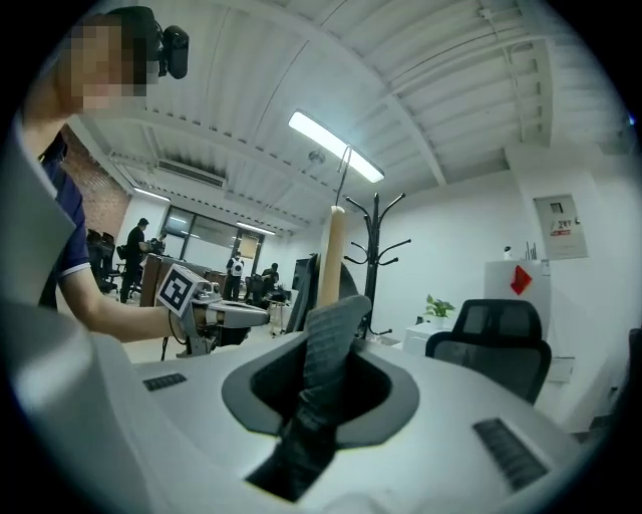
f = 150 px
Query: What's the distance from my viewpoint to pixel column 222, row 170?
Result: The depth is 2.35 metres.
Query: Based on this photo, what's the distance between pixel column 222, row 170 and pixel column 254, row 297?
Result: Around 2.83 metres.
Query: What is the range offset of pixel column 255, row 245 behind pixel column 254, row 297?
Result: Pixel column 255, row 245 sits 1.46 metres further back.
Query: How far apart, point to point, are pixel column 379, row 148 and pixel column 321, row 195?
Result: Looks like 1.21 metres.
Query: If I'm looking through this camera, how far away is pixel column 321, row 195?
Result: Maybe 2.49 metres.
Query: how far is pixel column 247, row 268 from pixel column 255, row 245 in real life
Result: I'd say 0.81 metres.
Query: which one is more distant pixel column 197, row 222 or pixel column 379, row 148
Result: The more distant is pixel column 197, row 222.
